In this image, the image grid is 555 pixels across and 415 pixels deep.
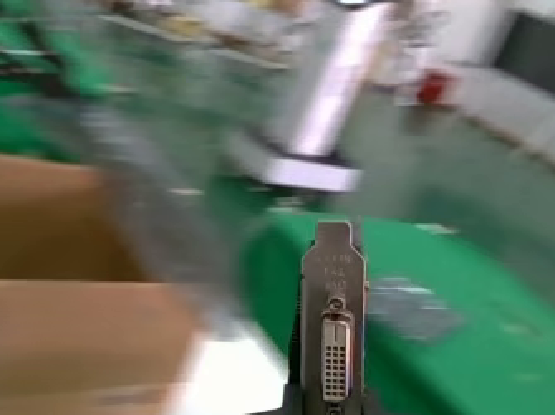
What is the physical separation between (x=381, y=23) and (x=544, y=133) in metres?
4.08

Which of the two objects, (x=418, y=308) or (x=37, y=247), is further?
(x=418, y=308)

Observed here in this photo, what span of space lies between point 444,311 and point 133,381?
2.474 ft

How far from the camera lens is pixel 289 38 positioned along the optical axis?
5.90 metres

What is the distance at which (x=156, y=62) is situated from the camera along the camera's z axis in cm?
525.6

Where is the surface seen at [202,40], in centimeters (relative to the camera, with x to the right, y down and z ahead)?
(-66.9, -150.7, 577.8)

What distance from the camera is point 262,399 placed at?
780 millimetres

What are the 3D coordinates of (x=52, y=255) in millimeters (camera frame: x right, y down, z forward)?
(-267, 56, 782)

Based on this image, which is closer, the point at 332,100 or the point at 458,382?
the point at 458,382

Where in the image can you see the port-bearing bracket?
(333, 367)

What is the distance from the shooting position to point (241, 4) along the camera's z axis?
5.72m

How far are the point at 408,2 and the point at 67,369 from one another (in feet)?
10.19

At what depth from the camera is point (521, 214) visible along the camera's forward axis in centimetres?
525.4

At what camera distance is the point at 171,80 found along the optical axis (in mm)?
4911

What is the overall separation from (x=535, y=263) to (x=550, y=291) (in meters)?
0.40

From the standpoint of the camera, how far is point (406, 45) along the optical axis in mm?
3450

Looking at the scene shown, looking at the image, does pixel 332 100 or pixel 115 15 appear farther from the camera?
pixel 115 15

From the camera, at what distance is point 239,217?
125.82 inches
